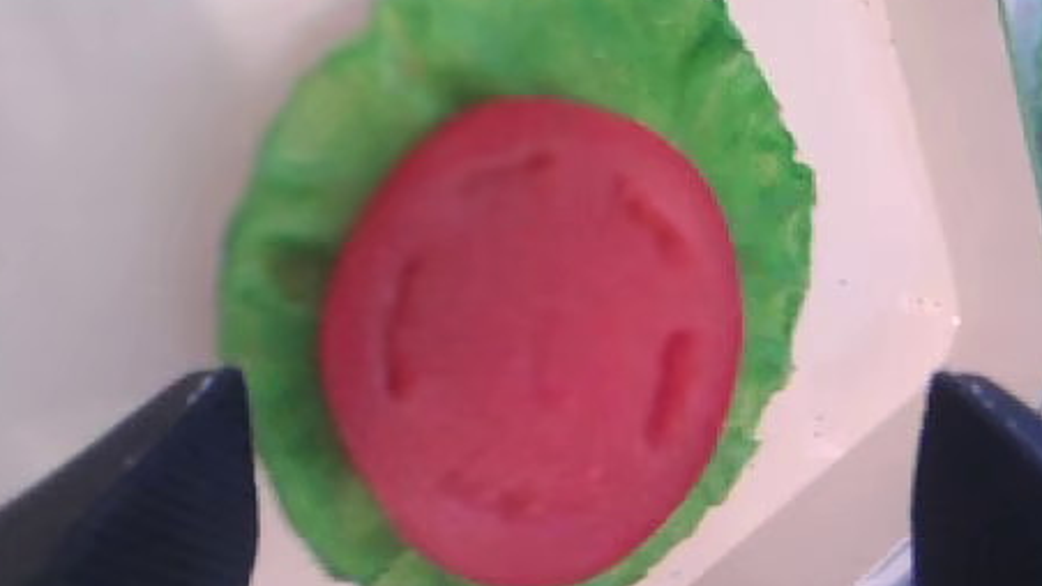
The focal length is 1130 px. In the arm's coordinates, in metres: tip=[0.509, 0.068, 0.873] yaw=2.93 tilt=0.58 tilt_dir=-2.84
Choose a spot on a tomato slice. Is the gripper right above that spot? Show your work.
Tomato slice: pixel (529, 340)
Spot straight below the gripper: (389, 306)
Offset right in the picture ≈ 0.022 m
Offset up in the picture ≈ -0.009 m
Picture right, in the arm's axes = (cos(yaw), sin(yaw)) = (cos(2.93), sin(2.93)) = (-0.978, 0.210)
Picture up, in the arm's axes = (-sin(yaw), cos(yaw)) = (-0.210, -0.978)
Move = offset right × picture right + offset up × picture up = 0.022 × (-0.978, 0.210) + (-0.009) × (-0.210, -0.978) = (-0.020, 0.013) m
Target = tip + move = (0.509, 0.068) + (-0.020, 0.013) = (0.489, 0.081) m
Length of the move = √((-0.020)² + 0.013²) = 0.024 m
Lined up (within 0.02 m)? 0.024 ≥ 0.02, so no
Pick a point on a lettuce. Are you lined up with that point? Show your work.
Lettuce: pixel (750, 148)
Spot straight below the gripper: (389, 306)
Offset right in the picture ≈ 0.087 m
Offset up in the picture ≈ 0.018 m
Picture right, in the arm's axes = (cos(yaw), sin(yaw)) = (cos(2.93), sin(2.93)) = (-0.978, 0.210)
Picture up, in the arm's axes = (-sin(yaw), cos(yaw)) = (-0.210, -0.978)
Move = offset right × picture right + offset up × picture up = 0.087 × (-0.978, 0.210) + 0.018 × (-0.210, -0.978) = (-0.089, 0.001) m
Target = tip + move = (0.509, 0.068) + (-0.089, 0.001) = (0.420, 0.069) m
Length of the move = √((-0.089)² + 0.001²) = 0.089 m
Lined up (within 0.02 m)? 0.089 ≥ 0.02, so no
